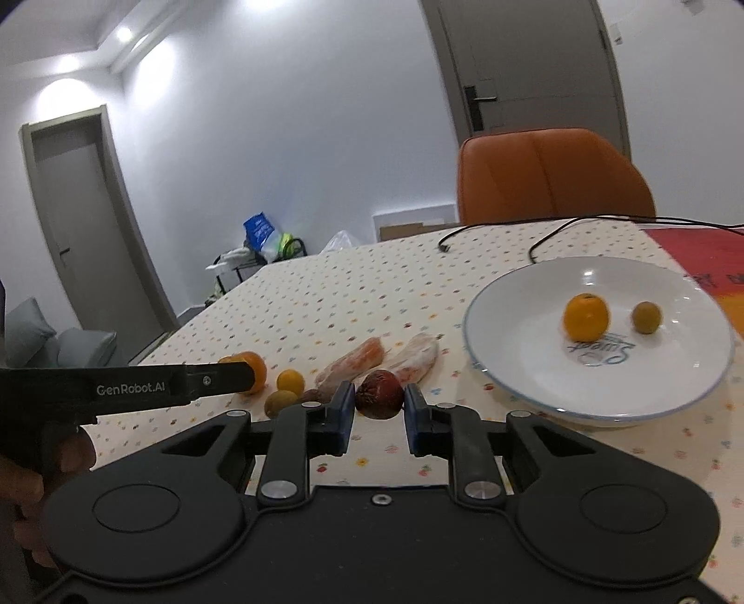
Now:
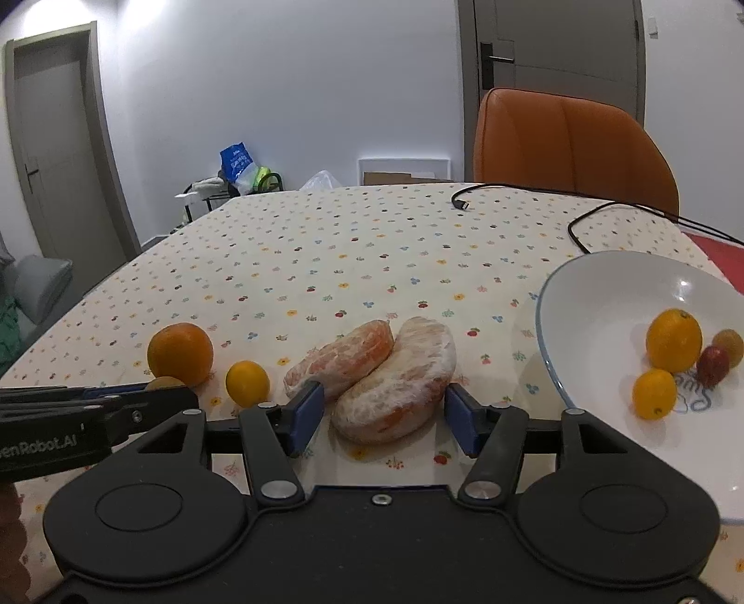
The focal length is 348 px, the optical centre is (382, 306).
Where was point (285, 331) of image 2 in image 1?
[314, 354]
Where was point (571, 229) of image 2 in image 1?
[532, 251]
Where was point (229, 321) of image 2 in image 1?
[275, 353]
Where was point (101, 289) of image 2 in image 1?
[165, 345]
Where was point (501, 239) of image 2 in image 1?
[472, 270]
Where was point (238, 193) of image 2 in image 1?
[265, 260]
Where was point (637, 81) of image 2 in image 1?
[613, 90]
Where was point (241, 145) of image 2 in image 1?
[261, 215]
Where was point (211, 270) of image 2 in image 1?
[256, 322]
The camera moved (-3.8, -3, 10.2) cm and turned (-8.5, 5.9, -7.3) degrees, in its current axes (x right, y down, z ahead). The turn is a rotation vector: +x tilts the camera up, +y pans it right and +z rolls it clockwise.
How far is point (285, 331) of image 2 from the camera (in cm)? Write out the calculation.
In image 1: (314, 354)
Lens distortion: small
Without the rotation = (314, 354) rotated by (8.5, -5.9, 7.3) degrees = (274, 291)
Shift in y = 291 − 331 = -40 px
Pixels from centre = 291 − 306 = -15 px
Depth = (focal length × move down − pixels from centre × move ahead) ÷ shift = (348 × (-3) − (-15) × 10.2) ÷ (-40) = (-1044 − (-153)) ÷ (-40) = -891 ÷ (-40) = 22.3 cm
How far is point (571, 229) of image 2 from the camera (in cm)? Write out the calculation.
In image 1: (532, 251)
Lens distortion: too large to triangulate
Depth ≈ 32.2 cm
